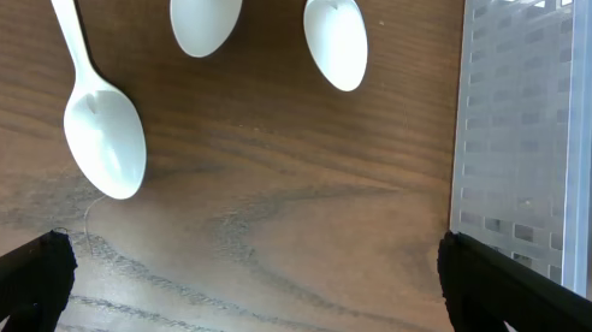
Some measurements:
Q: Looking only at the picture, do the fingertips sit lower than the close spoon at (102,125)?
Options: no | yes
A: yes
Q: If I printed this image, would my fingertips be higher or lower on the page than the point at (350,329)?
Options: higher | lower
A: higher
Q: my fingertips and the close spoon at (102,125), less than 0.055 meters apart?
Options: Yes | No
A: No
